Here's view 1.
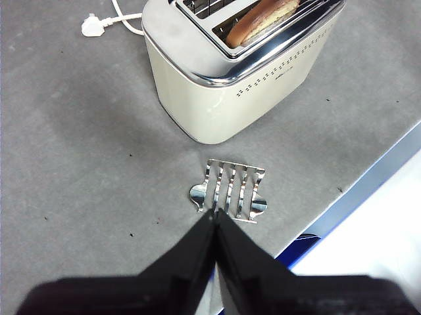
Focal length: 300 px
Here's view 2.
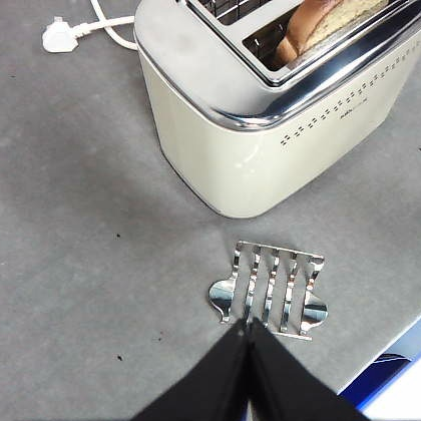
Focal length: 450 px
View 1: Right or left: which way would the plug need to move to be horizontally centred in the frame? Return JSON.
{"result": "right"}
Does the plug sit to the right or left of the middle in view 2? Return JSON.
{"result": "left"}
